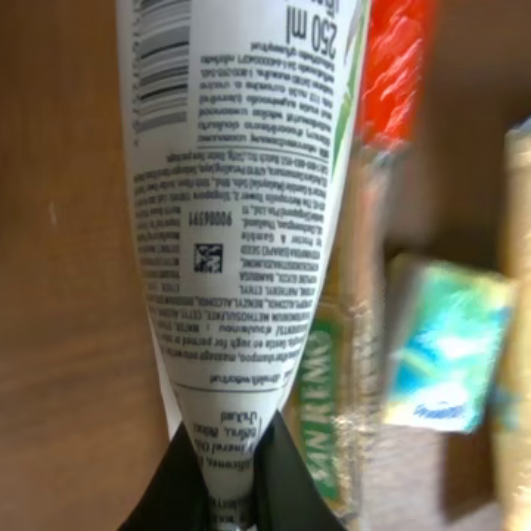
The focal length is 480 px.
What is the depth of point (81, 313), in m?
0.19
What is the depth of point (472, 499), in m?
0.27
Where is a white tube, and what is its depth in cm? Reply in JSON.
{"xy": [241, 68], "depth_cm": 6.7}
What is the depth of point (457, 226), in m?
0.24
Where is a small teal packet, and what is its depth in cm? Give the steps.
Position in the image: (450, 310)
Edge pixels: (431, 427), (453, 264)
Apparent span = sqrt((453 - 431)^2 + (427 - 264)^2) = 164 px
Physical span: about 7.6 cm
Depth = focal length * physical span / apparent span = 480 * 7.6 / 164 = 22.2 cm
